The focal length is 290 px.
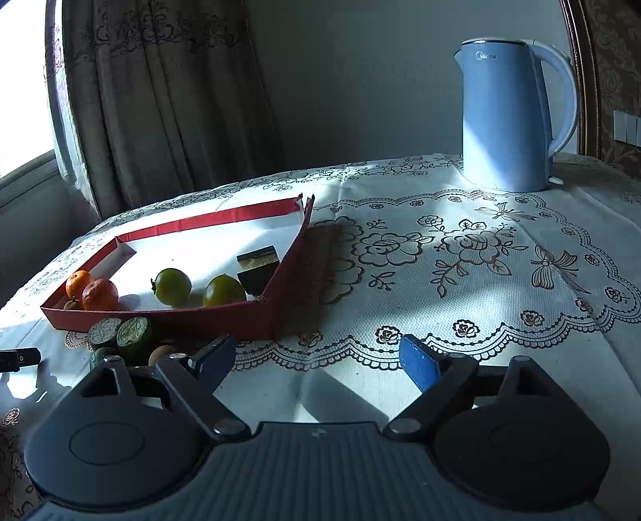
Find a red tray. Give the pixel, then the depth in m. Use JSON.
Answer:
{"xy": [224, 319], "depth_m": 0.195}

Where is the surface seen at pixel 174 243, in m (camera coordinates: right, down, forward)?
(-0.197, -0.032, 0.382)

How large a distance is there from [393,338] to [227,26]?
55.38 inches

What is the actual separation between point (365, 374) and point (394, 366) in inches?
0.71

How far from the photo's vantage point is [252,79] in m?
1.132

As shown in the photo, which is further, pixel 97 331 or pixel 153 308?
pixel 153 308

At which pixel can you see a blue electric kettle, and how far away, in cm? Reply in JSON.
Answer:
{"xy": [509, 116], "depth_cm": 31.3}

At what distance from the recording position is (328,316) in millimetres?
213

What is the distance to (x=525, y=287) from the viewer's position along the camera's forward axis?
19.3 centimetres

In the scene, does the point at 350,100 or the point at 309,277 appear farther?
the point at 350,100

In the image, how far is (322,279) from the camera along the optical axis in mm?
253

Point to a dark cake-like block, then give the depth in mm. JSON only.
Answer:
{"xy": [257, 267], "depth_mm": 235}

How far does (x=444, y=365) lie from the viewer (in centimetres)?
9.2

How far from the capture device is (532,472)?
0.034 metres

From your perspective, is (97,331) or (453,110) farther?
(453,110)

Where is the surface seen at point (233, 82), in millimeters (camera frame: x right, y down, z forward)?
(-351, -776, 1056)

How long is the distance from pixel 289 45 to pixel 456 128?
0.764 meters

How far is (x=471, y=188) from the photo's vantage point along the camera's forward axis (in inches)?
14.89

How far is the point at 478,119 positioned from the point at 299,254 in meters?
0.331

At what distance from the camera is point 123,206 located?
2.526ft
